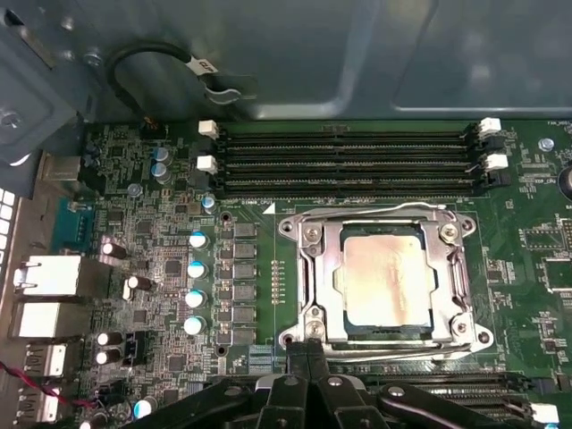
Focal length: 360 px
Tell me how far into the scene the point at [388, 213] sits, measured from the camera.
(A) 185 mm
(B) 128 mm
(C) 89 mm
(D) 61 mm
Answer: A
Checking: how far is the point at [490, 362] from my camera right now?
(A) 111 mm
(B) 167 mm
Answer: B
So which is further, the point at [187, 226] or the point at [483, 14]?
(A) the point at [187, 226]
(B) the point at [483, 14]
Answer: A
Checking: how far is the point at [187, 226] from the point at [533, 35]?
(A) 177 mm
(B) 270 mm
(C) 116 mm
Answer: A
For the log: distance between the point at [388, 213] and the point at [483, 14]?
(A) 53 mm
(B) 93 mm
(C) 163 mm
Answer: B
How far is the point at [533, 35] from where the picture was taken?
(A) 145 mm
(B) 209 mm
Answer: A
